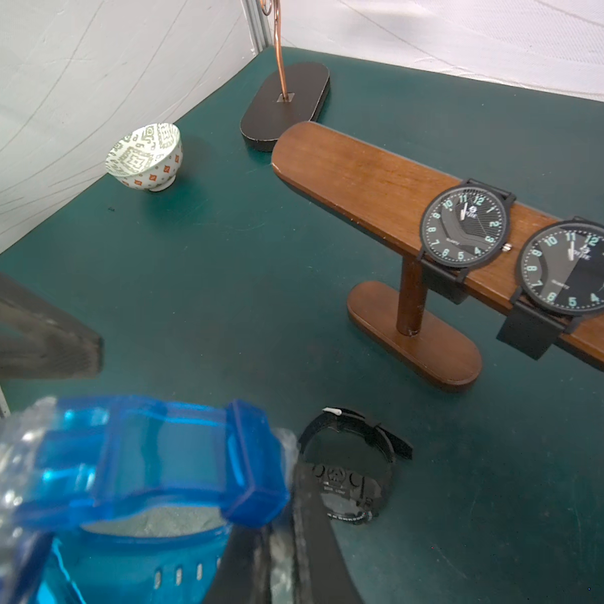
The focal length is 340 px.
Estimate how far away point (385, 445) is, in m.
0.26
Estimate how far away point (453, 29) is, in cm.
49.5
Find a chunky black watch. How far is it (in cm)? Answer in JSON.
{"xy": [353, 494], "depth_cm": 25.6}
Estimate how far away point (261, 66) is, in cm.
70.4
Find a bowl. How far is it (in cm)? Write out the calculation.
Position in the image: (132, 158)
Opposite edges: (104, 162), (182, 154)
Apparent size = √((182 - 104)² + (162 - 154)²) = 78 px
True size ≈ 12.3 cm
Distance from the camera = focal length × true size / apparent size = 340 × 12.3 / 78 = 53.6 cm
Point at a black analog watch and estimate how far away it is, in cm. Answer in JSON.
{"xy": [464, 227], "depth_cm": 16.9}
